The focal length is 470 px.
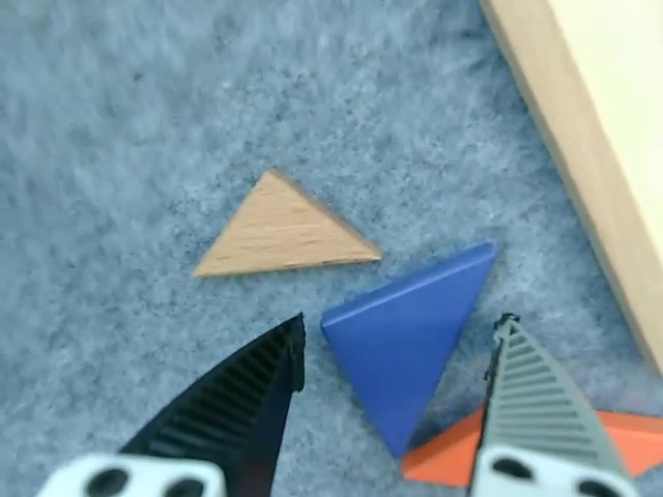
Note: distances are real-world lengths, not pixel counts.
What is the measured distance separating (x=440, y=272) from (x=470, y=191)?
21 millimetres

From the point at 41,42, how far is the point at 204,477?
0.347 feet

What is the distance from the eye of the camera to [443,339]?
0.381 feet

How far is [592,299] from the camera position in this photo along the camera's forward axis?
0.12 m

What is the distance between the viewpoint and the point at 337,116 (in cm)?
11.0

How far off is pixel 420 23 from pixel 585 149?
4.5 cm

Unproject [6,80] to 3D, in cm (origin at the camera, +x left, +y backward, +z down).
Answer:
(8.0, -11.6, -4.2)

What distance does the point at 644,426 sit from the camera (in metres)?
0.12

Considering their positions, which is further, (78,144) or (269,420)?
(78,144)

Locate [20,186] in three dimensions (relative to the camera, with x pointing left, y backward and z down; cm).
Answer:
(8.2, -12.4, -1.7)

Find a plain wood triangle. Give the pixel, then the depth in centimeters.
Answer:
(281, 229), 11.1 centimeters

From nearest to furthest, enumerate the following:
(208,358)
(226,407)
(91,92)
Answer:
(226,407) → (91,92) → (208,358)

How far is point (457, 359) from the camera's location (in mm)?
127

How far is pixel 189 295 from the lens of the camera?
12.9 centimetres

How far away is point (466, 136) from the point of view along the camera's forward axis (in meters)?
0.11

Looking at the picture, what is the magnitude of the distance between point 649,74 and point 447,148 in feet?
0.14

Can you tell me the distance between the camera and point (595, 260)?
0.12m

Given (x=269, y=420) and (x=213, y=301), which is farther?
(x=213, y=301)

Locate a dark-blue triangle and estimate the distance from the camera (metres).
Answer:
(410,331), 0.115 metres
